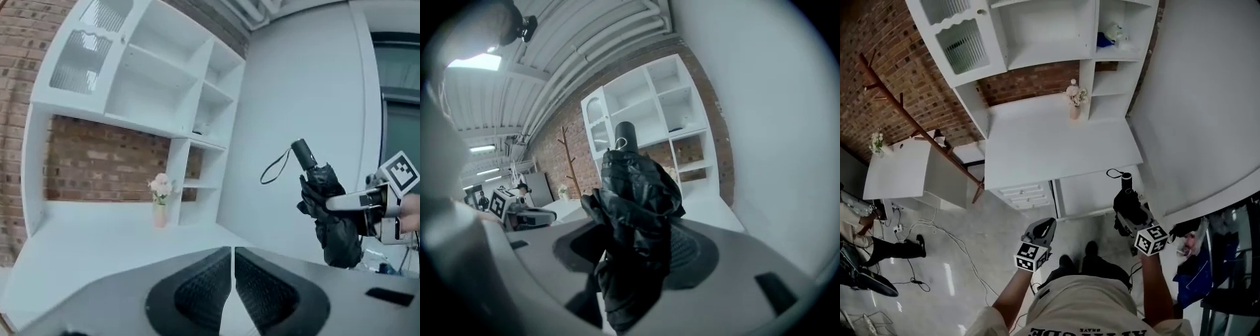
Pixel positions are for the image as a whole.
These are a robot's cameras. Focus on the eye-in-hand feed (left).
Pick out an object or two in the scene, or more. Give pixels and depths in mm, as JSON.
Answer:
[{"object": "umbrella", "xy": [330, 214], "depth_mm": 233}]

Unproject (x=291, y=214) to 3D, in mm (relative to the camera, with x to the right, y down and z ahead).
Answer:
(537, 310, 873)

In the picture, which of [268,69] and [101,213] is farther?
[268,69]

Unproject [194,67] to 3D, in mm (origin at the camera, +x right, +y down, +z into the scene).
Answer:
(-105, -602, 819)

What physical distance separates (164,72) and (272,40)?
3.856 feet

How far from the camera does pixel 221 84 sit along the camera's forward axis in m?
1.064

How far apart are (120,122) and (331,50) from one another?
56.06 inches

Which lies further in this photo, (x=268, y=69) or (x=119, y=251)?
(x=268, y=69)

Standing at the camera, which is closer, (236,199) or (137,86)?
(137,86)

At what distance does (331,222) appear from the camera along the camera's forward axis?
0.228 metres

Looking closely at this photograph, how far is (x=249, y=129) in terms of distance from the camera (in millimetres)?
1244

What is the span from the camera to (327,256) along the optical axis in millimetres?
225

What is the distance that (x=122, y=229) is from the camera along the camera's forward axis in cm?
67.5

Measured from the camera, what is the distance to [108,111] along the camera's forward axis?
0.713 m

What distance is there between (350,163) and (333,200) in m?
0.690

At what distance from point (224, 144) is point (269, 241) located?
0.771 metres

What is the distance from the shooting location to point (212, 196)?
3.295 feet

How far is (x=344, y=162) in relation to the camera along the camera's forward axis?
2.156 ft
